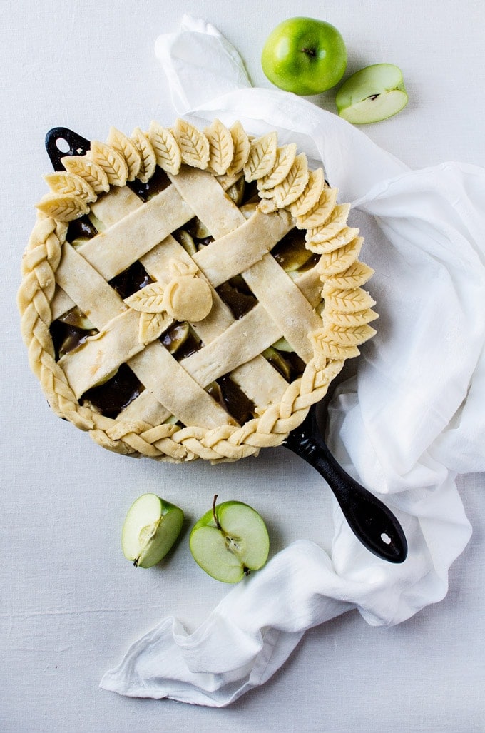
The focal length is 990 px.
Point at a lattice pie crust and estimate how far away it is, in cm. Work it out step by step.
Pixel: (194, 290)
Opposite edges: (18, 298), (370, 275)
Size in pixels = sqrt((370 - 18)^2 + (298 - 275)^2) = 353 px
Physical size ≈ 27.1 cm
Distance = focal length * physical size / size in pixels = 990 * 27.1 / 353 = 76.0 cm
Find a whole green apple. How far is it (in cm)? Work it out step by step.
Pixel: (304, 56)
Opposite edges: (261, 56), (346, 56)
Size in pixels = 346 - 261 = 85 px
Physical size ≈ 7.0 cm
Distance = focal length * physical size / size in pixels = 990 * 7.0 / 85 = 81.5 cm
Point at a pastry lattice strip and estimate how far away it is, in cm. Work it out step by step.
Pixel: (128, 321)
Opposite edges: (75, 391), (289, 226)
Size in pixels = sqrt((289 - 75)^2 + (391 - 226)^2) = 270 px
Physical size ≈ 20.8 cm
Distance = focal length * physical size / size in pixels = 990 * 20.8 / 270 = 76.3 cm
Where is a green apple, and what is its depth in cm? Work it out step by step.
Pixel: (230, 541)
Opposite edges: (217, 579), (242, 503)
Size in pixels = sqrt((242 - 217)^2 + (579 - 503)^2) = 80 px
Physical size ≈ 6.8 cm
Distance = focal length * physical size / size in pixels = 990 * 6.8 / 80 = 84.2 cm
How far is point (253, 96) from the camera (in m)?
0.82
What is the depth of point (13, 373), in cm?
86.9
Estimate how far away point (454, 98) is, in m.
0.87
